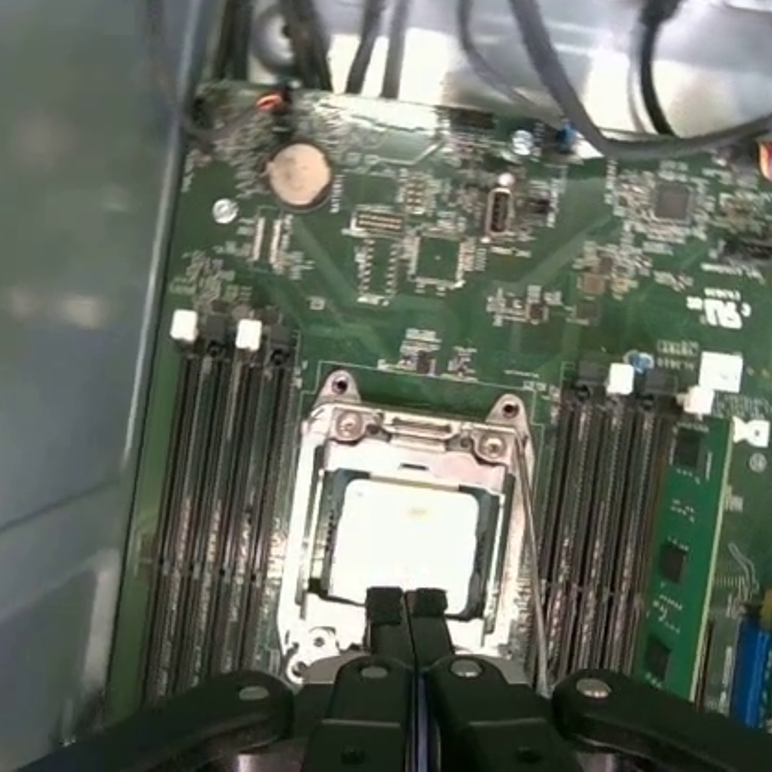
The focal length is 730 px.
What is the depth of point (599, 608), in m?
0.234
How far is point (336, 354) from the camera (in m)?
0.241
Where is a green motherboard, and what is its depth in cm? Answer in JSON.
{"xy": [426, 257], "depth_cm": 24.1}
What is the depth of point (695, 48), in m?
0.254
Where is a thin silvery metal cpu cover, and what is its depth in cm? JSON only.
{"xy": [415, 426], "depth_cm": 23.4}
